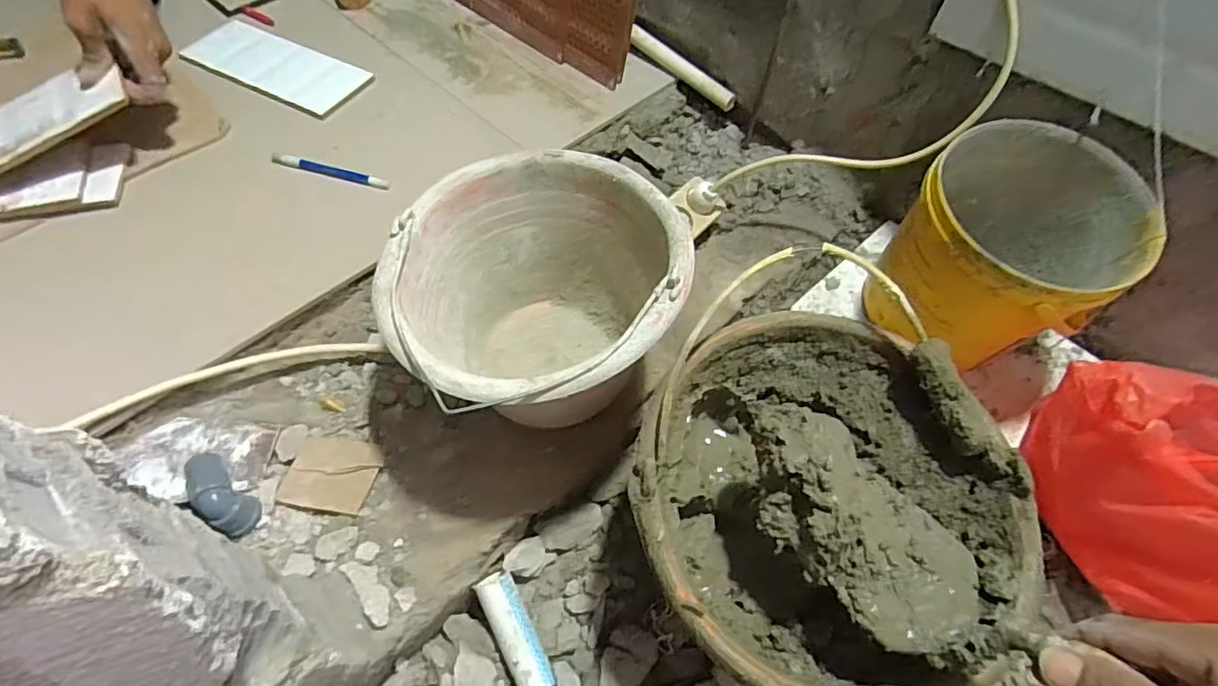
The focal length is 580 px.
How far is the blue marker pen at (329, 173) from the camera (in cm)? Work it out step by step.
Edge pixels: (271, 156), (388, 185)
Real size across the line of sight: about 13.9 cm
Size in pixels = sqrt((388 - 271)^2 + (185 - 156)^2) = 121 px
Distance = focal length * real size / size in pixels = 580 * 13.9 / 121 = 66.6 cm
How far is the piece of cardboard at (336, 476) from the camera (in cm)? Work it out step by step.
Edge pixels: (283, 476), (377, 476)
Real size across the line of sight: about 8.4 cm
Size in pixels = 377 - 283 = 94 px
Distance = focal length * real size / size in pixels = 580 * 8.4 / 94 = 51.8 cm
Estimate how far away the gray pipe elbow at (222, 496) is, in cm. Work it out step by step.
Edge pixels: (187, 460), (249, 532)
Real size across the line of sight: about 7.8 cm
Size in pixels = sqrt((249 - 187)^2 + (532 - 460)^2) = 95 px
Distance = focal length * real size / size in pixels = 580 * 7.8 / 95 = 47.6 cm
